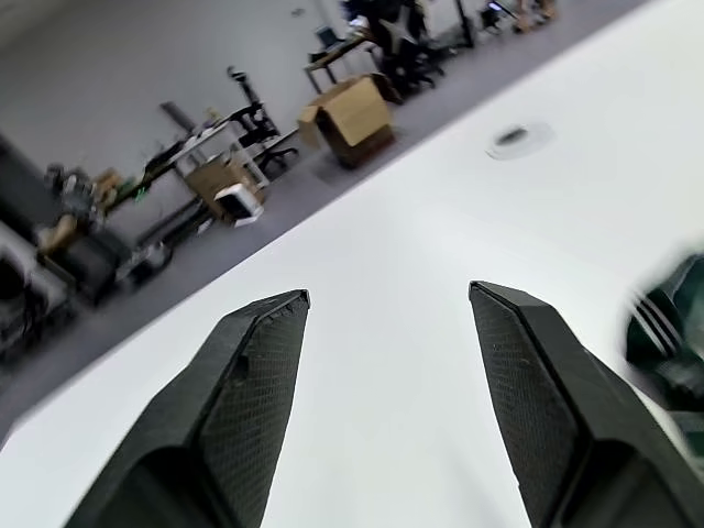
Give me the depth of the surface at (x=261, y=362).
(a) 2.8in
(b) 4.6in
(c) 1.7in
Answer:
a
Depth of the surface at (x=505, y=272) minus depth of the surface at (x=265, y=426)?
(a) 4.1in
(b) 7.0in
Answer:
b
Of the surface at (x=562, y=327) and the surface at (x=417, y=497), which sits deeper in the scene?
(a) the surface at (x=562, y=327)
(b) the surface at (x=417, y=497)
Answer:
b
What's the distance from my viewpoint to the surface at (x=270, y=246)?
(a) 19.6in
(b) 43.0in
(c) 8.9in
Answer:
a
distance from camera to the surface at (x=228, y=394)?
(a) 8.2in
(b) 2.3in
(c) 4.3in
Answer:
b
Measure how far the surface at (x=270, y=246) and the surface at (x=562, y=327) are from each other.
(a) 12.3in
(b) 18.5in
(c) 8.2in
Answer:
b
